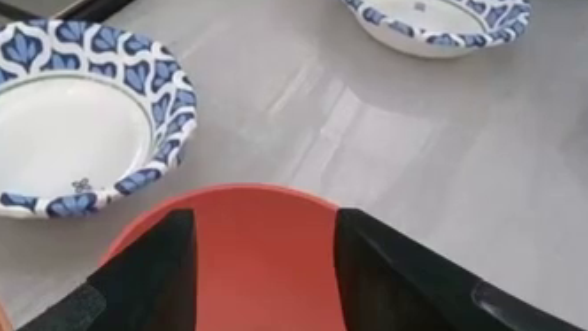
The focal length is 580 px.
(1) Need depth of the red bowl at x=261, y=328 from the camera. Report lengths in inches. A rough figure will do. Answer in a sentence.
Solution: The red bowl at x=261, y=328 sits about 12 inches away.
(2) how far away is the spot at x=271, y=238 from the camera in this shot
Report lengths in inches. A rough figure will do. Answer in a sentence.
Solution: I'd estimate 12 inches.
(3) Is the separation between the spot at x=273, y=55 and the camera under 40 inches?
Solution: yes
(4) What distance separates the spot at x=560, y=11 from the camera (inches)? A rough figure will do. Tell me briefly.
Solution: Close to 26 inches.
(5) Am I right that the spot at x=142, y=324 is closer to the camera than the spot at x=71, y=137, or not?
Solution: yes
(6) Please compute the straight-line distance between the spot at x=71, y=137 and the red bowl at x=261, y=328. Report lengths in inches. A rough figure will do. Tell me briefly.
Solution: Around 7 inches, point to point.
(7) distance camera the spot at x=441, y=87
Report lengths in inches. A rough figure will do. Tell me briefly.
Solution: Roughly 20 inches.
